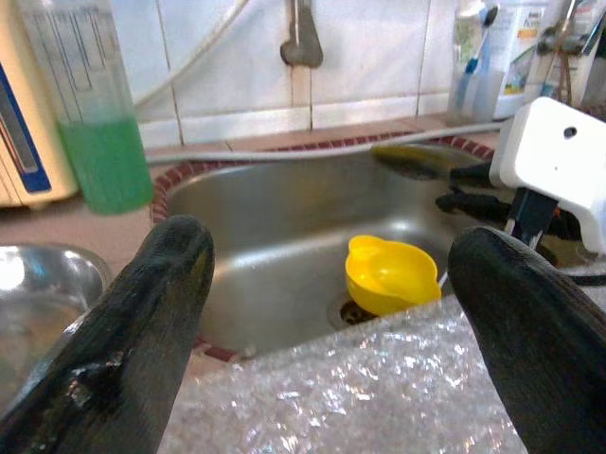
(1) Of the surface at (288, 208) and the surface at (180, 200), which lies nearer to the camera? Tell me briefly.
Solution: Closer: the surface at (180, 200)
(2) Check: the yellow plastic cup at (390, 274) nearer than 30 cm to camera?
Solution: no
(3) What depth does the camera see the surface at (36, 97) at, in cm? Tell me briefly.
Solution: Maybe 29.2 cm.
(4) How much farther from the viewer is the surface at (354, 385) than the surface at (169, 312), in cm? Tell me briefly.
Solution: About 9.2 cm.
